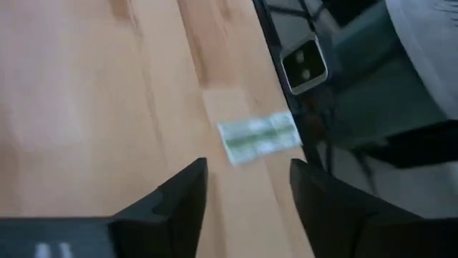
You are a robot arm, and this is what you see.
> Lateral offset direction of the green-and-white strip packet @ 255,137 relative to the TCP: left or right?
From what I can see, right.
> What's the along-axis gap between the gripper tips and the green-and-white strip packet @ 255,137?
9.8 centimeters more.
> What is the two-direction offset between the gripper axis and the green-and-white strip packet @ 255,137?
You'd move 1.2 centimeters right and 2.1 centimeters down.
